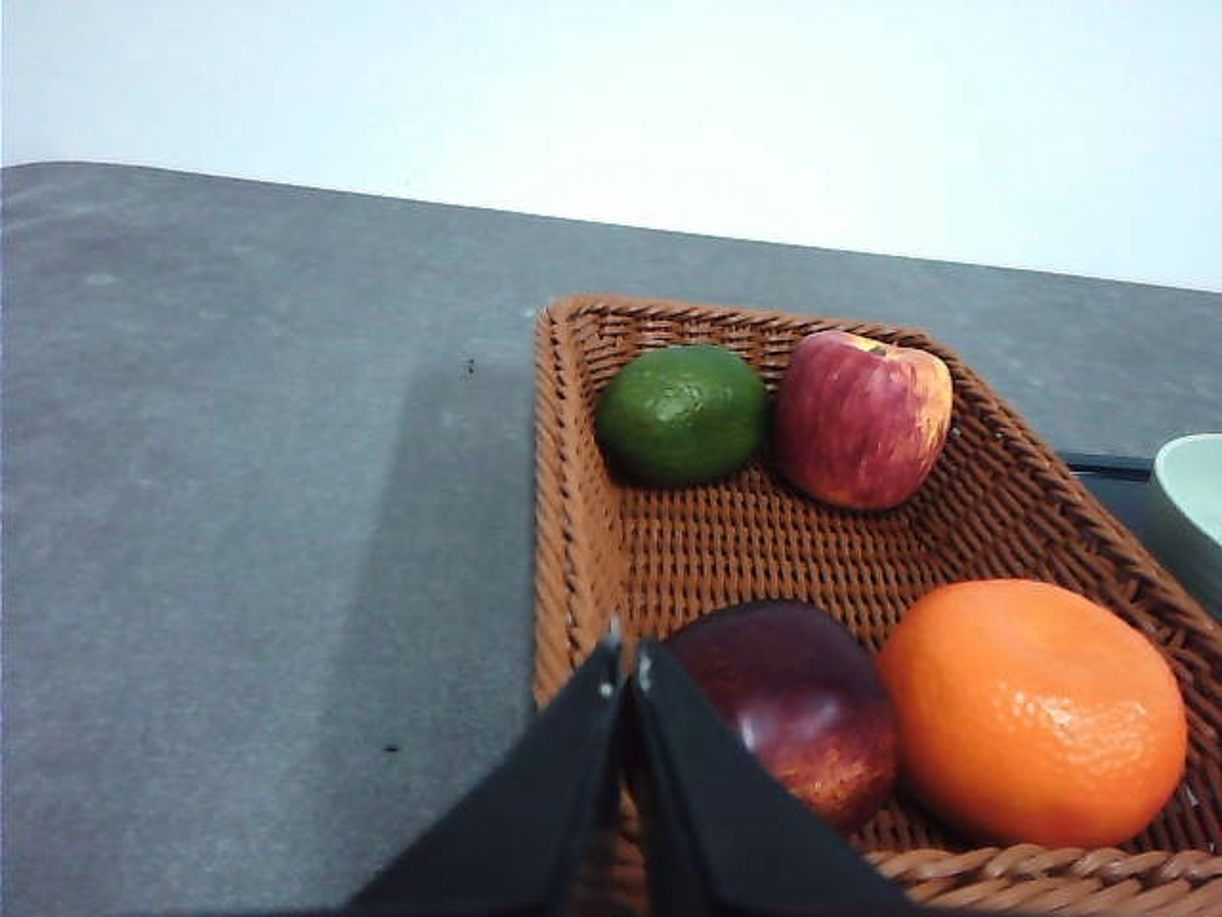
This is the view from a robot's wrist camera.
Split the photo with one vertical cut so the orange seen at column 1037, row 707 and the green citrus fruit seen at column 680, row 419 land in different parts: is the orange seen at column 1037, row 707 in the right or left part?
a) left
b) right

b

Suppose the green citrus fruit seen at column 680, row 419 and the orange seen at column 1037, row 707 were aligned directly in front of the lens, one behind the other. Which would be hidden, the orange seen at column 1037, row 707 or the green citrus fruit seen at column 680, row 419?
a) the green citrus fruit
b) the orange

a

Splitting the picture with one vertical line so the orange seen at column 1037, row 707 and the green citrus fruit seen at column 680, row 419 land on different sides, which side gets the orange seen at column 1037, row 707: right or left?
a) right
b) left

a

